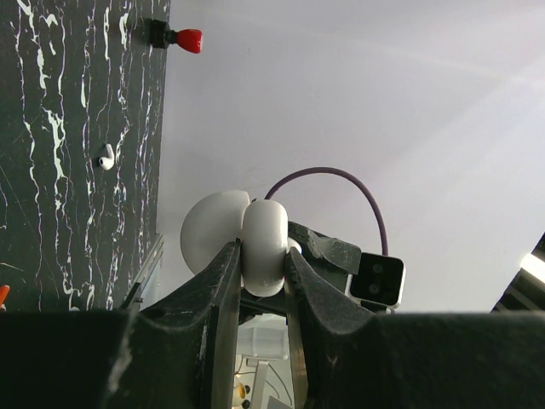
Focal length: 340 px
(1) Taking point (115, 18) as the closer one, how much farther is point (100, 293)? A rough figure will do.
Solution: About 79 mm.
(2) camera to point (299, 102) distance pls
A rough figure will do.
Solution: 701 mm.
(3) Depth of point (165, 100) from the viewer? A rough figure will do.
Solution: The camera is 685 mm from point (165, 100).
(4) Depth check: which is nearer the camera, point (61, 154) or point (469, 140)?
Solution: Point (61, 154) is closest.
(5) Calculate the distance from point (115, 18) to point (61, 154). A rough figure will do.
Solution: They're about 183 mm apart.
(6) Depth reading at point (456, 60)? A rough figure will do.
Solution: Somewhere near 677 mm.
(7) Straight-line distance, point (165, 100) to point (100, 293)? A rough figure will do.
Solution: Roughly 411 mm in a straight line.
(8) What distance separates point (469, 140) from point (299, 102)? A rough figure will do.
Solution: Around 394 mm.
